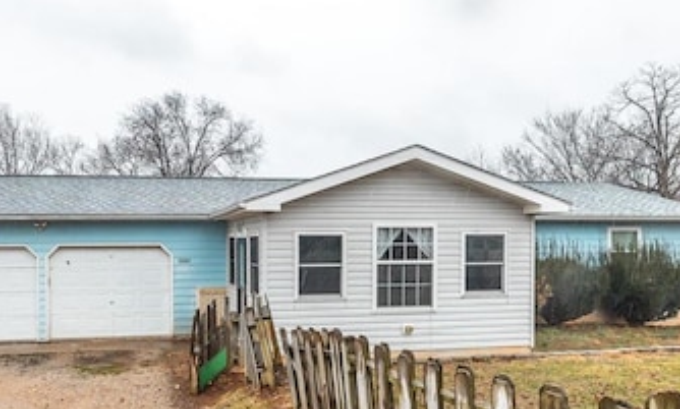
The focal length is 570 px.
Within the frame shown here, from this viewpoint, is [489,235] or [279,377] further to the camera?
[489,235]

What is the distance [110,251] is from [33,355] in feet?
9.86

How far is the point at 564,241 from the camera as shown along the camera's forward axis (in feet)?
53.5

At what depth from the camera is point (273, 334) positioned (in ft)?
24.3

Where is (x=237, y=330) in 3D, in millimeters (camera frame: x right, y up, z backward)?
(-1611, -1947, -8576)

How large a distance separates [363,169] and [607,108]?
97.3ft

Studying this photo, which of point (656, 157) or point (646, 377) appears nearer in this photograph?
point (646, 377)

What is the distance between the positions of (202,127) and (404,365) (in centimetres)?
3373

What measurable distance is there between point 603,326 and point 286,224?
9346 millimetres

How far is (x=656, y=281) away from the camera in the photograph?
1538cm

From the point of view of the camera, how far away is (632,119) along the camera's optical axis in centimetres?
3478

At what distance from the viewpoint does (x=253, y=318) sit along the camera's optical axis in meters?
7.76

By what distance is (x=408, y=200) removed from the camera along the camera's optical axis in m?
11.1

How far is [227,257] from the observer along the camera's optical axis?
1355 centimetres

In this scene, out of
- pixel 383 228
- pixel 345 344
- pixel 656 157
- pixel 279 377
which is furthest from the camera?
pixel 656 157

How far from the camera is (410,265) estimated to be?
36.7 ft

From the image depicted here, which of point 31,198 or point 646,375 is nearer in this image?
point 646,375

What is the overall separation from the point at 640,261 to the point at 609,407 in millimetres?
14236

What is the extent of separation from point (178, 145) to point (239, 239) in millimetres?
24278

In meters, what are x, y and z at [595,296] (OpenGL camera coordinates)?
(6.03, -2.32, -15.41)

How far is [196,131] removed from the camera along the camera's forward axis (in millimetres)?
35642

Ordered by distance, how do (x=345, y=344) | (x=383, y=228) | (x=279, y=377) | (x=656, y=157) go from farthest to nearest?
(x=656, y=157)
(x=383, y=228)
(x=279, y=377)
(x=345, y=344)

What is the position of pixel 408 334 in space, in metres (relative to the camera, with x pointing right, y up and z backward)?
(1.18, -2.46, -10.99)
